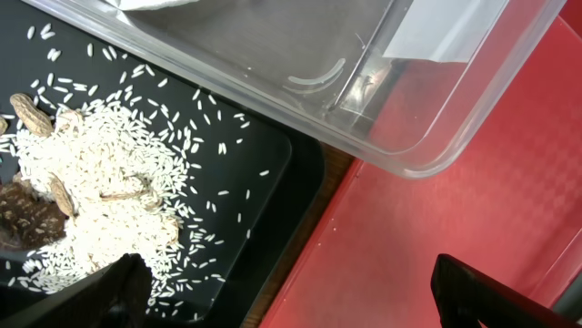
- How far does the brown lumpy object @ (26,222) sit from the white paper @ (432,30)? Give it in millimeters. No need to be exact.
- 234mm
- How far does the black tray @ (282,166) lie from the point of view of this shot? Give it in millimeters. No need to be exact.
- 205mm
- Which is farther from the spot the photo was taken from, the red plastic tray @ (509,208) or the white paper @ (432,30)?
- The red plastic tray
